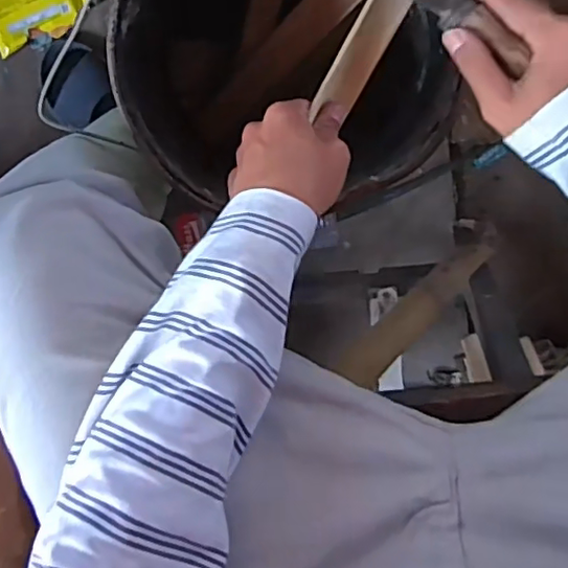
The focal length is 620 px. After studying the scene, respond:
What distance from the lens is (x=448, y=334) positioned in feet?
3.215

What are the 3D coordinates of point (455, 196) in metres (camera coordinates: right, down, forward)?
(0.241, -0.134, 0.905)

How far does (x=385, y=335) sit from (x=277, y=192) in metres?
0.322

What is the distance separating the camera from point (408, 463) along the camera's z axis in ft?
1.416

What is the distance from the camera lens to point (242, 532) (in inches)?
16.41

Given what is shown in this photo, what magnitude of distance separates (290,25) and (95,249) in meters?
0.384

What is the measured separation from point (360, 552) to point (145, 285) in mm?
212

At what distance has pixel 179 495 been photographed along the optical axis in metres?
0.360

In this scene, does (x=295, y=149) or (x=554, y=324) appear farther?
(x=554, y=324)

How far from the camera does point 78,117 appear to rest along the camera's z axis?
2.642ft

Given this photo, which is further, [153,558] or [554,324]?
[554,324]

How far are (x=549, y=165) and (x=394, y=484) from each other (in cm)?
22.0

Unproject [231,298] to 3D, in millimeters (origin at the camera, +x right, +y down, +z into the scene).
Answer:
(-32, 5, 368)

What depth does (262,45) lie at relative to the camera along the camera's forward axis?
2.227 ft

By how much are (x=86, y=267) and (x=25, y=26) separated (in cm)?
55.3

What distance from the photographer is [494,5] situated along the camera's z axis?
389mm

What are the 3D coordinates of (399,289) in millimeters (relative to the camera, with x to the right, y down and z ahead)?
(139, -2, 808)

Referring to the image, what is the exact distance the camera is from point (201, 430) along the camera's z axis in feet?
1.219

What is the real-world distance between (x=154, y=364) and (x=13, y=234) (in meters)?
0.128

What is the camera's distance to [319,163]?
0.395 metres
